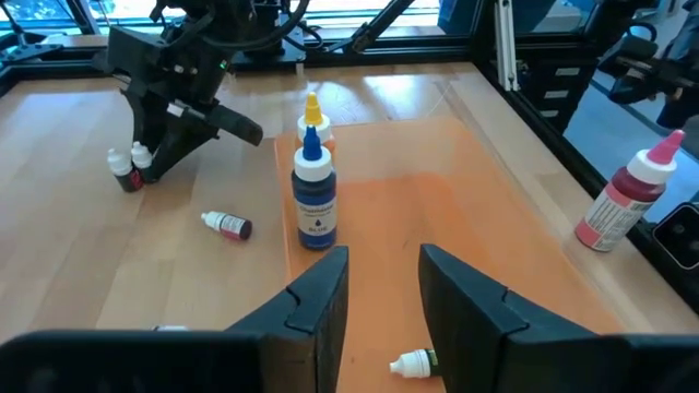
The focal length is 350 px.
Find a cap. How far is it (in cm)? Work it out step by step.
Location: (651, 167)
Edge pixels: (653, 147), (670, 176)
Span in the image = √((670 - 653)² + (176 - 147)²) = 34 px
Real span ≈ 2.5 cm
Depth = focal length × real span / span in the image = 350 × 2.5 / 34 = 25.7 cm
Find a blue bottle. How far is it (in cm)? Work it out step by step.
Location: (314, 179)
Edge pixels: (293, 188), (335, 187)
Span in the image = √((335 - 293)² + (188 - 187)²) = 42 px
Real span ≈ 3.3 cm
Depth = focal length × real span / span in the image = 350 × 3.3 / 42 = 27.5 cm
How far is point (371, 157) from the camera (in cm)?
41.7
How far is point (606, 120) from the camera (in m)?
2.138
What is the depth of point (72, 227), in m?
0.329
